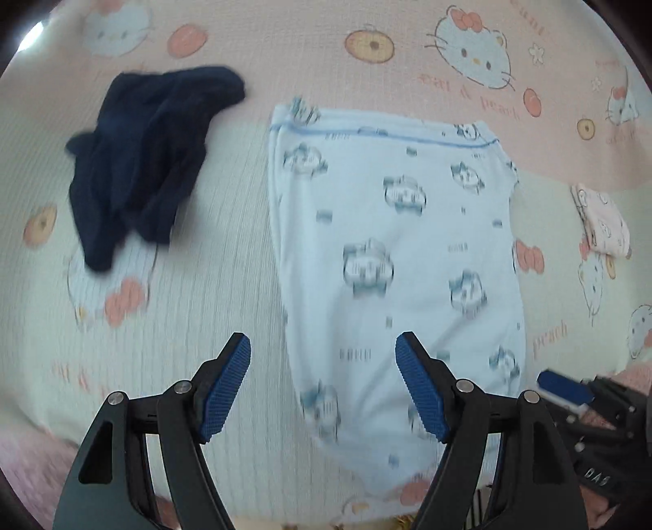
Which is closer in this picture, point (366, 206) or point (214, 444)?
point (214, 444)

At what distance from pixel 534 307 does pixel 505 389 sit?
0.083 metres

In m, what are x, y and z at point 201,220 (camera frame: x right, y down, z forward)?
(-0.091, -0.039, 0.171)

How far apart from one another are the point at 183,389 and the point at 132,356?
125mm

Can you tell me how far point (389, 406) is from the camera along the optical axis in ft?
0.463

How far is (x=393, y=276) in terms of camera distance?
0.549ft

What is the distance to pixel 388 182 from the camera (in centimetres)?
19.1

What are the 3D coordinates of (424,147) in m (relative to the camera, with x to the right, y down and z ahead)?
(0.101, -0.122, 0.209)

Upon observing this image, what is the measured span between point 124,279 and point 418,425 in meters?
0.243

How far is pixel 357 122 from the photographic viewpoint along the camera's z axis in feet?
0.666

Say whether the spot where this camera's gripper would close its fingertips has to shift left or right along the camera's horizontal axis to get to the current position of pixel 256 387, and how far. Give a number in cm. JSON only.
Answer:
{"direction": "left", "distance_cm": 4.0}

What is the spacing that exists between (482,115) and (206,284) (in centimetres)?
35.8

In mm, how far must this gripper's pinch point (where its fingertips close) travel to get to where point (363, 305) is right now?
42

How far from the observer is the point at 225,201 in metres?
0.175

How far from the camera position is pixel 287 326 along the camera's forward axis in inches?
5.95

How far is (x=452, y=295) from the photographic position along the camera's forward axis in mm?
166

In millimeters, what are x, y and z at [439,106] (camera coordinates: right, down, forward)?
(133, -188, 216)

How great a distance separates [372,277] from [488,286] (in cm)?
10.2

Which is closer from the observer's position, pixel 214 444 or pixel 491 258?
pixel 214 444

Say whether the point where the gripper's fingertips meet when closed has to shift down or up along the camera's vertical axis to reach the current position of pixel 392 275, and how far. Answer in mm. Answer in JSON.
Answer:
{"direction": "up", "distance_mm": 33}

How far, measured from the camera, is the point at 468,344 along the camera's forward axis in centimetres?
15.6

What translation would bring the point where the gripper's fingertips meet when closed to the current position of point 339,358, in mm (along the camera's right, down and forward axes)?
(11, 18, 17)

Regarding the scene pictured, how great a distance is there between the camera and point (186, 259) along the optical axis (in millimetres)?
163

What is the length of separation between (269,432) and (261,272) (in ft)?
0.348
